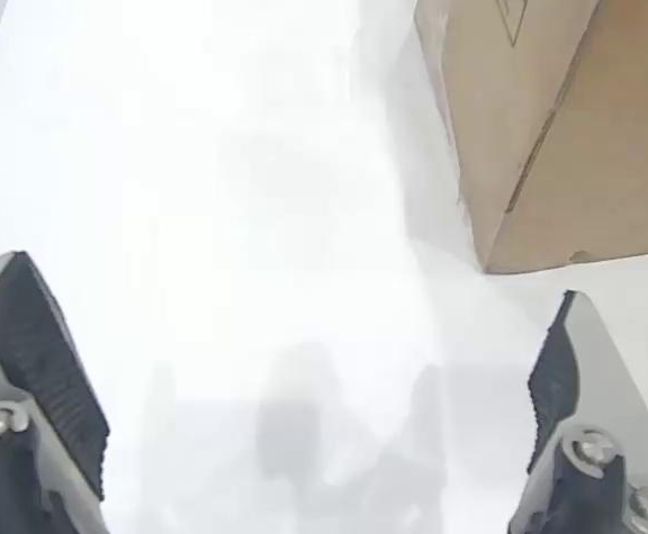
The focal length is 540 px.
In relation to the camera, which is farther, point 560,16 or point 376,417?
point 376,417

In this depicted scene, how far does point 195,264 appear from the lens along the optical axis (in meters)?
0.262

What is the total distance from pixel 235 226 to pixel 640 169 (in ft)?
0.568

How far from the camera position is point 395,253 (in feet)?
0.837

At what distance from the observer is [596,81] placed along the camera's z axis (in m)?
0.139

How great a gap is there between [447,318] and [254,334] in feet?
0.282

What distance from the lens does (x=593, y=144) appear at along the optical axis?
162 millimetres

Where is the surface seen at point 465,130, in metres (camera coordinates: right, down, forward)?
(0.061, -0.058, 0.233)

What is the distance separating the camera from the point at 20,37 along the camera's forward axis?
13.46 inches

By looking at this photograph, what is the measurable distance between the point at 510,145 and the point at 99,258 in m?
0.200

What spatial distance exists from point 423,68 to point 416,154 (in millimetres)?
58

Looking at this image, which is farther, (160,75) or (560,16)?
(160,75)

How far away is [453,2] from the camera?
221 mm

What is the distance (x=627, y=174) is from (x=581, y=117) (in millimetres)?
43

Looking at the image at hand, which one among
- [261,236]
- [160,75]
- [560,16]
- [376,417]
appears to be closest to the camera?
[560,16]

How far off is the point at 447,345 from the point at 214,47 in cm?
22.3

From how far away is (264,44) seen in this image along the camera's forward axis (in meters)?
0.319

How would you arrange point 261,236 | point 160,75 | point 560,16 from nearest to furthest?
1. point 560,16
2. point 261,236
3. point 160,75

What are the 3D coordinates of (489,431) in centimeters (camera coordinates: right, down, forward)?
(6.7, 6.6, 21.9)

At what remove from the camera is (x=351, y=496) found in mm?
213

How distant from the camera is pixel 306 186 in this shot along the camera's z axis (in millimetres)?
275

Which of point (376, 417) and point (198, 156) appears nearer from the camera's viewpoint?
point (376, 417)

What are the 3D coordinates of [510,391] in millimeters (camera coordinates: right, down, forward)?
(77, 52, 224)
